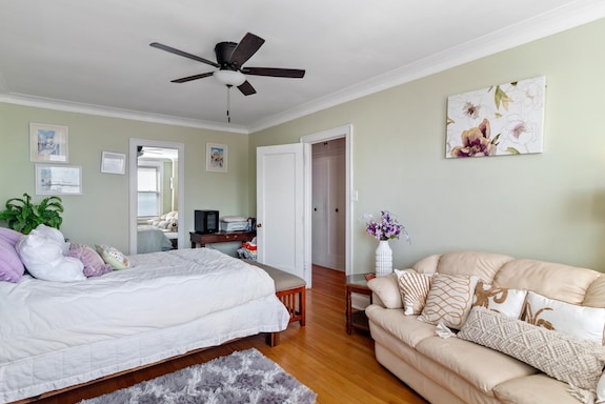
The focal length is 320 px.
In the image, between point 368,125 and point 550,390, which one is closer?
point 550,390

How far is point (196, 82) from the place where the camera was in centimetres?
348

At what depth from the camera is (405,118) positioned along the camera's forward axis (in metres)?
3.29

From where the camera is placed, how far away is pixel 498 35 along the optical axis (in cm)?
255

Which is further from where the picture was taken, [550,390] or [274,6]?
[274,6]

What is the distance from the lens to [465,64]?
9.26 feet

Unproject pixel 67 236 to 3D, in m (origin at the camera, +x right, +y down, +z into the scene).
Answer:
(-3.20, 0.47, 4.17)

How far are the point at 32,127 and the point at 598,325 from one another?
18.7ft

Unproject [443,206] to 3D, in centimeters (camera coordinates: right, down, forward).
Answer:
(131, 5, 299)

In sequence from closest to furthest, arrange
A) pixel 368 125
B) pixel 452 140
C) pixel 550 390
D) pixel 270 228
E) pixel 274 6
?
pixel 550 390, pixel 274 6, pixel 452 140, pixel 368 125, pixel 270 228

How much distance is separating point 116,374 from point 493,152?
325cm

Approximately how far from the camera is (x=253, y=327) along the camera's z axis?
8.58 ft

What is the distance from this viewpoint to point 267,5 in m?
2.11

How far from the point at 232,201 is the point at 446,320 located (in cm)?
433

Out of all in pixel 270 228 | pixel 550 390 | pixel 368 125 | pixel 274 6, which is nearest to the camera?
pixel 550 390

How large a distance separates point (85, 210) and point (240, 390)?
361 cm

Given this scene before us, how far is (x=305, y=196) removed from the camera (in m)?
4.42

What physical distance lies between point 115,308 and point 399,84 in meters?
3.22

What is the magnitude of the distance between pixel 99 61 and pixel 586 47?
12.7ft

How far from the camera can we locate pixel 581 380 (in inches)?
58.8

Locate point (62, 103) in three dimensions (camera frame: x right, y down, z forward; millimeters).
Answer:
(-3188, -1304, 4095)

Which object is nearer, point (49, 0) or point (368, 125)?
point (49, 0)

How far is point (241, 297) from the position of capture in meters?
2.57
